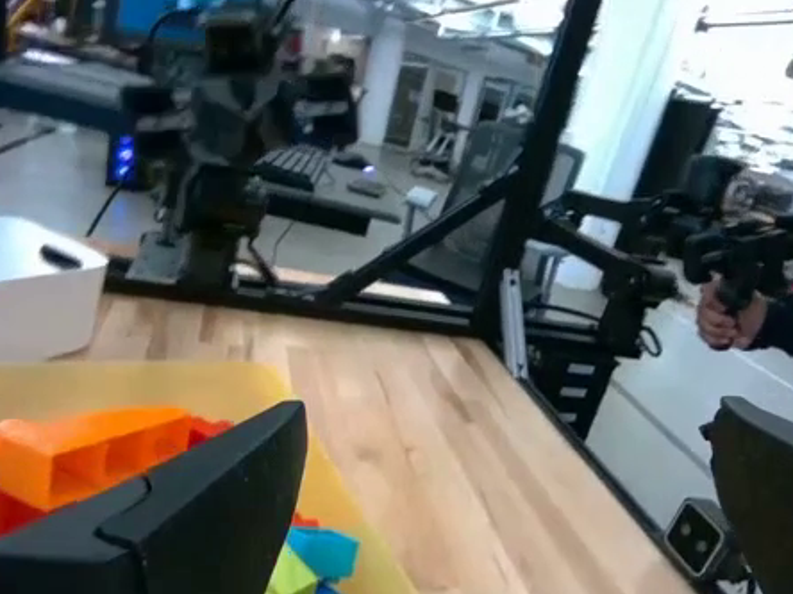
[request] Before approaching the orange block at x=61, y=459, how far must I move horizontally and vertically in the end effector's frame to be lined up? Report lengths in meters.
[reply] 0.210 to the left; 0.110 down
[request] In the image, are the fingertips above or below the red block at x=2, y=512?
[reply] above
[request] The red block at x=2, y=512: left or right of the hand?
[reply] left
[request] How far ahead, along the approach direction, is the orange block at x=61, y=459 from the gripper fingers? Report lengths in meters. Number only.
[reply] 0.153
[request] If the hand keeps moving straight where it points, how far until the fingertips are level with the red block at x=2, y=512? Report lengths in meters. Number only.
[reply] 0.146
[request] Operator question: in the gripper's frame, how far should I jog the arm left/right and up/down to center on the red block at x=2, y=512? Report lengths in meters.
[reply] 0.242 to the left; 0.137 down
